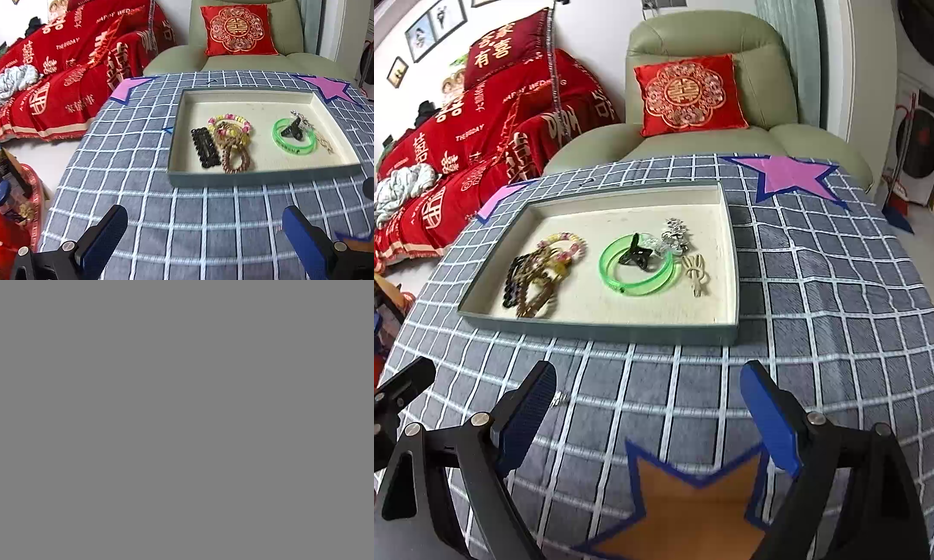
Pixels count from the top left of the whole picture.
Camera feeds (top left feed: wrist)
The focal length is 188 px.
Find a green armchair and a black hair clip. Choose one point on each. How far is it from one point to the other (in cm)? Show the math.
Green armchair: pixel (286, 21), depth ≈ 91.8 cm
Black hair clip: pixel (205, 148), depth ≈ 28.1 cm
Gap in the image plane ≈ 100.6 cm
Depth gap = 91.8 − 28.1 = 63.7 cm
Distance = √(gap in the image plane² + depth gap²) = √(100.6² + 63.7²) = 119.1 cm
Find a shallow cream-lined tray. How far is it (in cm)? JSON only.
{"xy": [263, 174], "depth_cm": 21.8}
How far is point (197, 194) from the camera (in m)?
0.237
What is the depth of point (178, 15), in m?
1.315
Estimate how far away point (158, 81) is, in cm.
48.0
